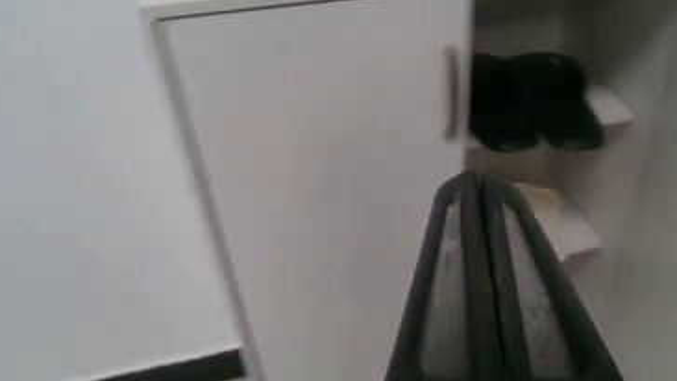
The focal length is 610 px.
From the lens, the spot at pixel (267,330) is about 625 millimetres away.
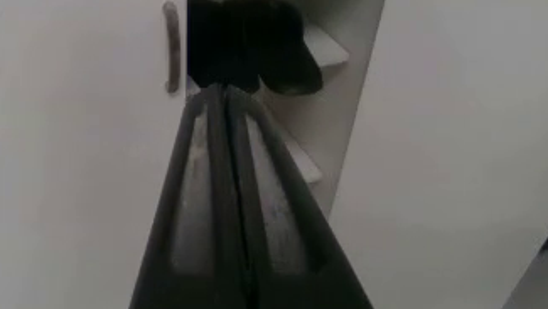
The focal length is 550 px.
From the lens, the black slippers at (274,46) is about 631 millimetres away.
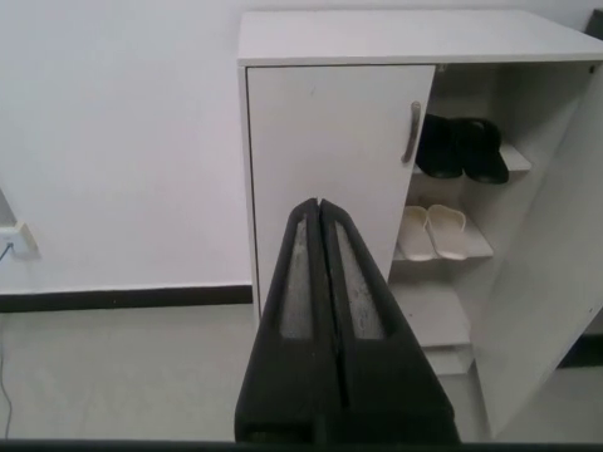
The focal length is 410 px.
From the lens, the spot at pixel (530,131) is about 697 millimetres away.
